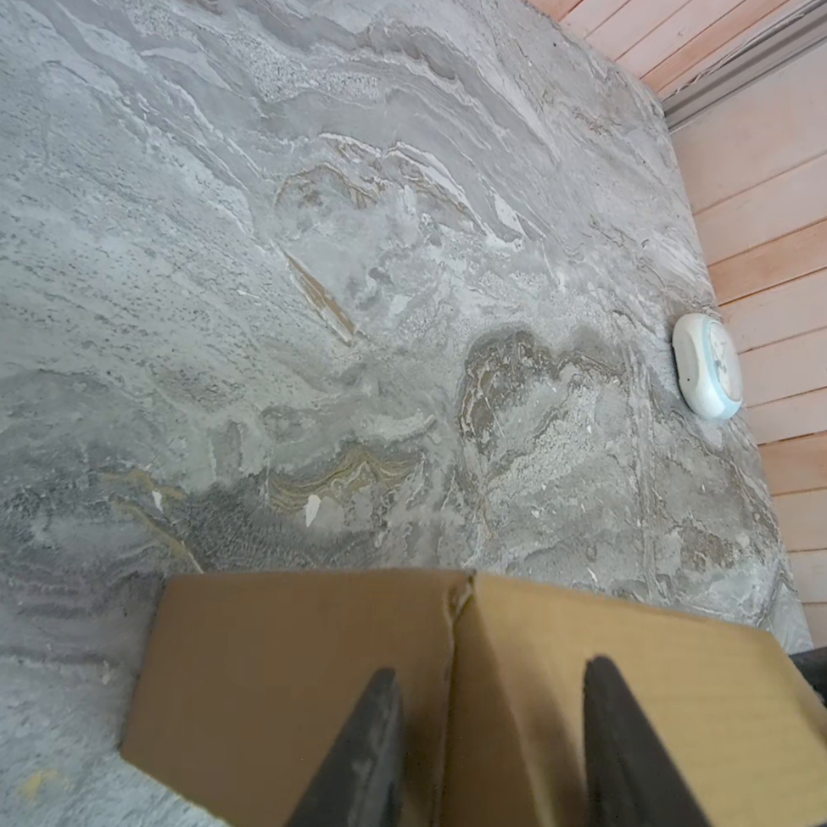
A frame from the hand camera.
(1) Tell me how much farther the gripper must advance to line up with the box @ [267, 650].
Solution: 0.042 meters.
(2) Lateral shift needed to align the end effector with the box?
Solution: Left by 0.057 meters.
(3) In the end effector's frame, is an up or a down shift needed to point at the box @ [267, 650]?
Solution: Down.
